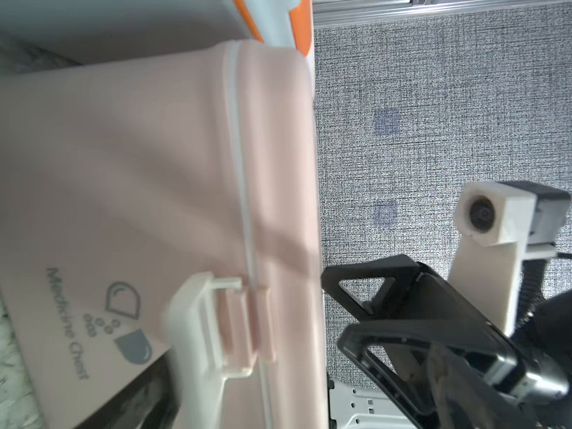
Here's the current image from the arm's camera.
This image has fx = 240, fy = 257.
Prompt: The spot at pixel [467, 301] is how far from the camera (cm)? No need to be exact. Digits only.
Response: 14

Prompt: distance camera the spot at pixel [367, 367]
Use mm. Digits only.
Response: 128

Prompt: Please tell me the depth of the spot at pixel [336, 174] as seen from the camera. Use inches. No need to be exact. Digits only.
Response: 26

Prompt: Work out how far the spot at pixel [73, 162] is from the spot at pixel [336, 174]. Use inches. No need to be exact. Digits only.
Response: 23

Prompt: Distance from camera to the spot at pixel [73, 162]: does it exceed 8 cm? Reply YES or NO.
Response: YES

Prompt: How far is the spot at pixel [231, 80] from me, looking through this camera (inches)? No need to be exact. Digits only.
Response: 3

